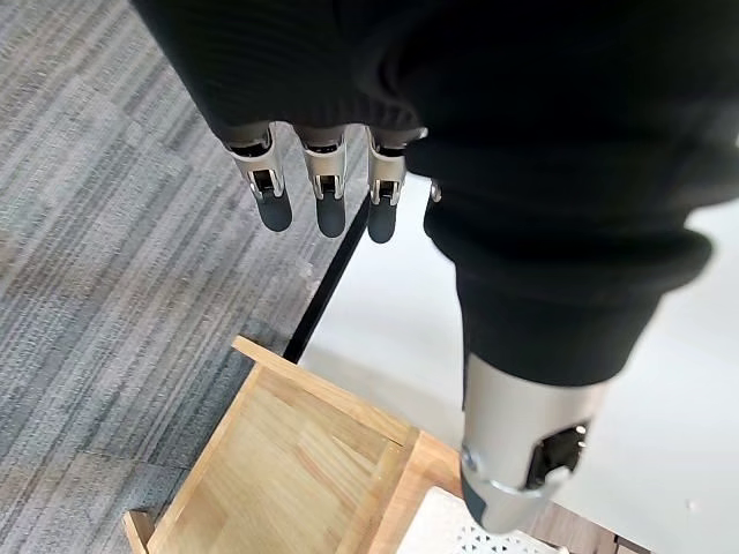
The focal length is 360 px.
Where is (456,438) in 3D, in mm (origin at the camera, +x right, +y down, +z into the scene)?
(95, 163, 425)

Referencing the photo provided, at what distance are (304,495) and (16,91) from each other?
1.732ft

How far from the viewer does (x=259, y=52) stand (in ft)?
0.21

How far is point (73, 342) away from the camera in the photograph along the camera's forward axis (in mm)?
451

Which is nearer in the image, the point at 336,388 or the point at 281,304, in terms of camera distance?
the point at 336,388

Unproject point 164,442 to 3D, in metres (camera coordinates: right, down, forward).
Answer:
(-0.317, 0.216, 0.545)

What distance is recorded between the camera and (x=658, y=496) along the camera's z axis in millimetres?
304

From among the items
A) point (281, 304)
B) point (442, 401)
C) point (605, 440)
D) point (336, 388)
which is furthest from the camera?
point (281, 304)

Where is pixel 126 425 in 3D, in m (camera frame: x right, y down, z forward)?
(-0.347, 0.176, 0.506)

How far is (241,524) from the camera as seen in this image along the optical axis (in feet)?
1.31

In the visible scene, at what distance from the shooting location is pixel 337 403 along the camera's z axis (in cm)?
40.0

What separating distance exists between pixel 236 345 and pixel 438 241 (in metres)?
0.57

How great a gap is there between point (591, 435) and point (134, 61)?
67.1 centimetres

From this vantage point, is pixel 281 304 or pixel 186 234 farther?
pixel 281 304

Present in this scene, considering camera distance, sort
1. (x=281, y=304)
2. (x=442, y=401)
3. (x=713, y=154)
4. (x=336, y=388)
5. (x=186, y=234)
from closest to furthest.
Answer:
1. (x=713, y=154)
2. (x=336, y=388)
3. (x=442, y=401)
4. (x=186, y=234)
5. (x=281, y=304)

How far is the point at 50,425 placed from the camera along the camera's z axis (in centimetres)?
44.7

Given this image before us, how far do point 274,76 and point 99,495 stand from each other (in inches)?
25.14

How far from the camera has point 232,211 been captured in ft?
1.84

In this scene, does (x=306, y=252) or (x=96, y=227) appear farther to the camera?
(x=306, y=252)

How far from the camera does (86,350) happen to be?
0.46 meters

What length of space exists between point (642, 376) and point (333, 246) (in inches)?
20.72

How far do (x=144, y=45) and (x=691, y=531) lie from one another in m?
0.76

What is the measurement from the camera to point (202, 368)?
567mm
